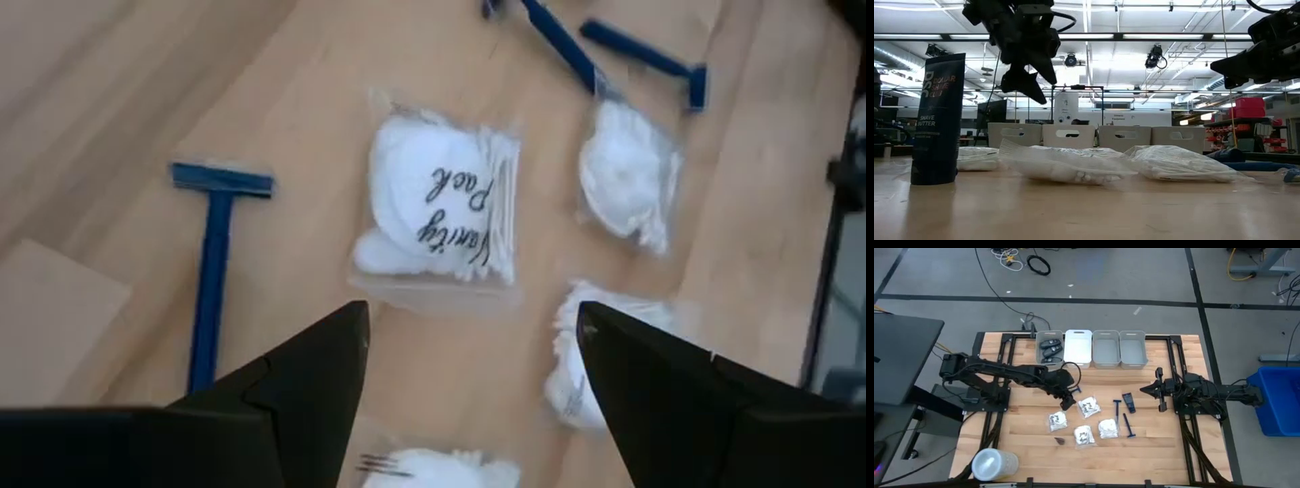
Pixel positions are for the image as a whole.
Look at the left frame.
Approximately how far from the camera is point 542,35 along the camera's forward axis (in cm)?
26.9

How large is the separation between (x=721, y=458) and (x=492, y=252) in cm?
17.3

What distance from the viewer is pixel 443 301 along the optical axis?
22.9cm

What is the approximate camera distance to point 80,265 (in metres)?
0.169

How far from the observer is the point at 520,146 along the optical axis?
10.29 inches

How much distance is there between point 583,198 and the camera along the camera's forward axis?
0.276 meters

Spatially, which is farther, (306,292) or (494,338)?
(494,338)

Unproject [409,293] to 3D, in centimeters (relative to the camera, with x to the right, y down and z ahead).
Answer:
(-1.4, 2.3, 22.1)

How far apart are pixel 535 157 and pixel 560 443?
0.546 ft

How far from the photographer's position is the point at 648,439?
7.8 centimetres

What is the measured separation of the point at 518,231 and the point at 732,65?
269 mm

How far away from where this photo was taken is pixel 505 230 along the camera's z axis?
23.7 cm

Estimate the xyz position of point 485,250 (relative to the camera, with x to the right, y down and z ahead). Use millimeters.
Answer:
(25, 2, 226)

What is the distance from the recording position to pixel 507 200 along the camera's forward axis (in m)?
0.237

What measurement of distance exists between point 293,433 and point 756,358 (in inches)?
14.92

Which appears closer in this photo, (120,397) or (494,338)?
(120,397)

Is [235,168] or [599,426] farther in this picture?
[599,426]
